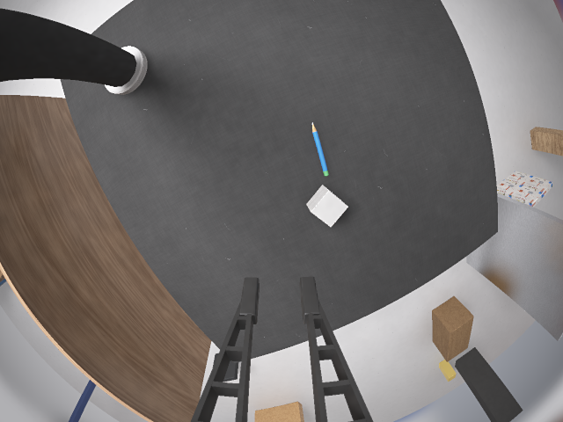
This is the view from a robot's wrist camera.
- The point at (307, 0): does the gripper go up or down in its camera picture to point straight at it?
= up
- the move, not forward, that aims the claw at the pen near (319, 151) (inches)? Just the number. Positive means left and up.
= -2.7, 0.1
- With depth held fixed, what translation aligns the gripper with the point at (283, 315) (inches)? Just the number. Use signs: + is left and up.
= -0.4, -13.2
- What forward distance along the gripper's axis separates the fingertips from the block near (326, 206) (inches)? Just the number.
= 9.1
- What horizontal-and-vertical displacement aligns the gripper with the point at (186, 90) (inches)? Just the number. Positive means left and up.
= 6.0, 4.5
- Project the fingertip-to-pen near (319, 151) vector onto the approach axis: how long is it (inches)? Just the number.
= 11.1
